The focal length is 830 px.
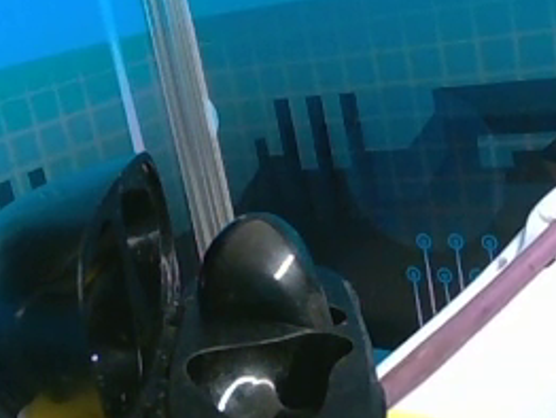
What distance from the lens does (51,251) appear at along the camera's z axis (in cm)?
6.8

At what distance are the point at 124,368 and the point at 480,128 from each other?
78.3 centimetres

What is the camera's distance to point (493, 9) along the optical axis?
771mm

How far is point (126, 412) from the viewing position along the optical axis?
0.072 metres

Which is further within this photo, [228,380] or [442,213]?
[442,213]

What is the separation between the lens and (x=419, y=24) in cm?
81.6

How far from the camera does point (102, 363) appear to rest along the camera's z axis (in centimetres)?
7.0

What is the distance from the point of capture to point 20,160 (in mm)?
816

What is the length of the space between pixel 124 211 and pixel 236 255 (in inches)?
0.50

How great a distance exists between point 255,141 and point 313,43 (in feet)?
0.479

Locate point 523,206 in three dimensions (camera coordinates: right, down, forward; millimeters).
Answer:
(243, -3, 824)

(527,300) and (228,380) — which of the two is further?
(527,300)

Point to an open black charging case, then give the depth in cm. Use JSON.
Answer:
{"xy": [259, 387], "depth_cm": 7.6}

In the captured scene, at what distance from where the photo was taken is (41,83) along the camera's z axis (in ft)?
2.745

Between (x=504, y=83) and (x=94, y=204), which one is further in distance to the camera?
(x=504, y=83)

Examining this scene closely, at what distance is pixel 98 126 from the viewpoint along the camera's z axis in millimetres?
902

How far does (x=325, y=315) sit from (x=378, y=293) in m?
0.880

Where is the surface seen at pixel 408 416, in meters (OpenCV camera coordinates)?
(0.013, 0.021, 0.086)
